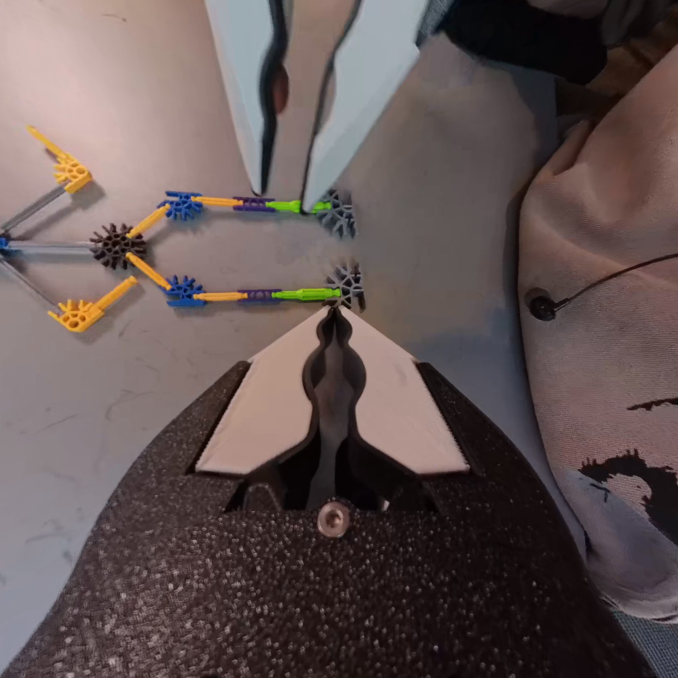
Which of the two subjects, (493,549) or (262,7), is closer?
(493,549)

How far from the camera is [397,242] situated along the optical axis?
0.180 metres

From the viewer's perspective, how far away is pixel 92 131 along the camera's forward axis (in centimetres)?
15.0

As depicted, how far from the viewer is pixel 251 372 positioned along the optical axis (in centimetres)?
9.2

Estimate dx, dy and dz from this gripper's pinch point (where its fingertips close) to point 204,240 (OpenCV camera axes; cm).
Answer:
(-7.2, -3.9, 0.0)

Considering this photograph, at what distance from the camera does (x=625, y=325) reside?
135mm

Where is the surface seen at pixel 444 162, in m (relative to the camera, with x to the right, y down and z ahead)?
(0.074, -0.124, 0.200)

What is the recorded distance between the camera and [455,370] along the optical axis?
0.564ft

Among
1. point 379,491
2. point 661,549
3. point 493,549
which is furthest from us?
point 661,549

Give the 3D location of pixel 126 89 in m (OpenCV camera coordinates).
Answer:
(-0.118, -0.138, 0.158)

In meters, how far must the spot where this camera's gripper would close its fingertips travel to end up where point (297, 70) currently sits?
0.168

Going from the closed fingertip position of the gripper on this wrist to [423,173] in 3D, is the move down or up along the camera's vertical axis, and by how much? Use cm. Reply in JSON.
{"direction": "up", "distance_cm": 9.8}

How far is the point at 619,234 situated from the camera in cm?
14.5

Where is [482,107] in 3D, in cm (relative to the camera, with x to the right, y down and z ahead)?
(11.0, -17.8, 21.9)

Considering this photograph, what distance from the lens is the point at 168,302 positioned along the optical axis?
0.450 feet

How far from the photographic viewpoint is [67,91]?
150 mm

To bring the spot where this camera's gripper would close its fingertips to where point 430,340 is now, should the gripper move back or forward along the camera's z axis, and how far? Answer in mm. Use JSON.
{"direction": "forward", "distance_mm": 19}

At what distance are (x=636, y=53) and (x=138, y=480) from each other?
0.476 meters

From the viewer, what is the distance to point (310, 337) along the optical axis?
0.109 metres

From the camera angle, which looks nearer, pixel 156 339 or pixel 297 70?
pixel 156 339

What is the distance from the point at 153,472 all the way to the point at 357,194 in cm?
17.6

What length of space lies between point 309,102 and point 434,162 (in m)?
0.092

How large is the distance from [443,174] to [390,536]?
0.721 feet

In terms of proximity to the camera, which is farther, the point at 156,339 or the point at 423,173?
the point at 423,173

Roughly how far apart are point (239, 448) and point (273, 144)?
0.114 meters

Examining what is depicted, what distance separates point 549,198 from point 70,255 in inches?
10.48

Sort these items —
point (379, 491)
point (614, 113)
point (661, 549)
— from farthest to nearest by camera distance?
point (614, 113), point (661, 549), point (379, 491)
